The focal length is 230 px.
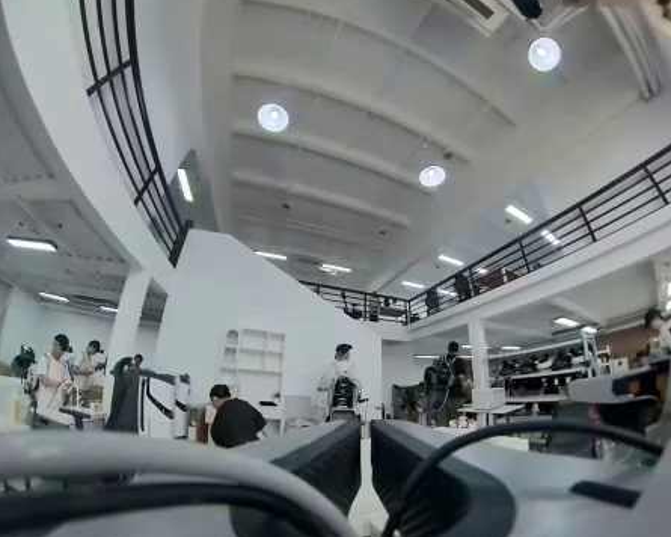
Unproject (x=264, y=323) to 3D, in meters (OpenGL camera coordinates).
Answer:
(-1.189, -0.890, -3.653)

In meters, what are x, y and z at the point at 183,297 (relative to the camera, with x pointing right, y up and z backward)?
(-2.555, -0.419, -3.482)

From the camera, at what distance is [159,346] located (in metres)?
3.029

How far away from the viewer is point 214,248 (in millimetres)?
4035

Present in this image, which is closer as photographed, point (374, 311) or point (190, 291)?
point (190, 291)

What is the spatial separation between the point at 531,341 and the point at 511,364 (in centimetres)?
385.3

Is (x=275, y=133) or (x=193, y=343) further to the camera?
(x=275, y=133)

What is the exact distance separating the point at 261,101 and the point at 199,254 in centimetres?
343.5

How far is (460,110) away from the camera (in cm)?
398.1

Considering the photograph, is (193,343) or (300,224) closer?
(193,343)

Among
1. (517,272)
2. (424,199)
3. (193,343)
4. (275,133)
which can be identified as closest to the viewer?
(193,343)

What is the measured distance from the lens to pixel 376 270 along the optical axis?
9.010 meters

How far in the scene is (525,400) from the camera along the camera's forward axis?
2634 millimetres

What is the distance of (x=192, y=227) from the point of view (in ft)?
13.949

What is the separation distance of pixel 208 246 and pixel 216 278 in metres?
0.670

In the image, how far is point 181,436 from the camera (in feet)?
7.159

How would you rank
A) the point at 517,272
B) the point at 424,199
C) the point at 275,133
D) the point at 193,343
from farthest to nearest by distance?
the point at 424,199 > the point at 275,133 > the point at 517,272 > the point at 193,343

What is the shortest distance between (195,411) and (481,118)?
726.8 centimetres

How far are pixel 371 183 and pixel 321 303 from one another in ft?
12.416

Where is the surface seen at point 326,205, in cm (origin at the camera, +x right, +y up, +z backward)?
(-28.1, 186.6, -679.3)

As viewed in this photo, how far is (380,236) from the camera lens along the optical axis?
7752 mm

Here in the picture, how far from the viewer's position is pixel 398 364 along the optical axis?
6.476 metres

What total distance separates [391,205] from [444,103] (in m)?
3.243
